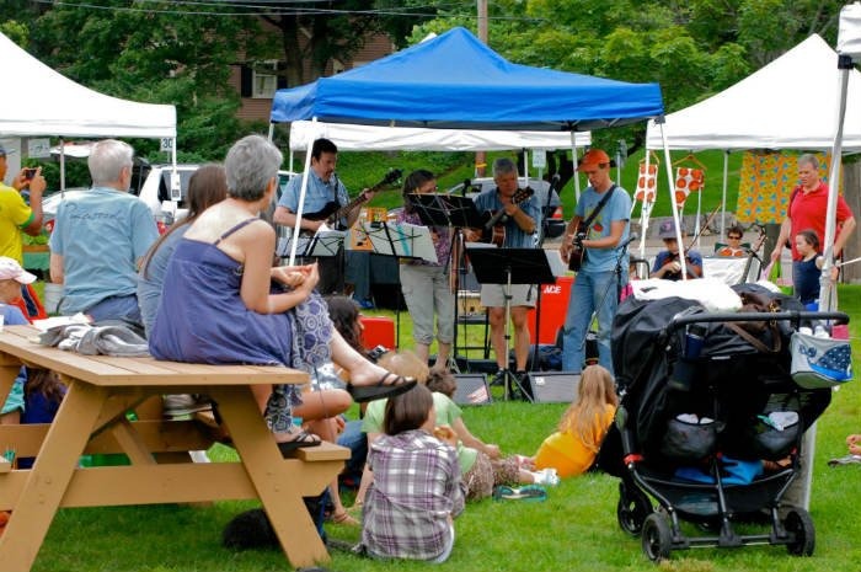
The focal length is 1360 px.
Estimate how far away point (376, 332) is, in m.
11.76
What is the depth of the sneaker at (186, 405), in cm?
688.7
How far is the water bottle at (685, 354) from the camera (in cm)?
575.8
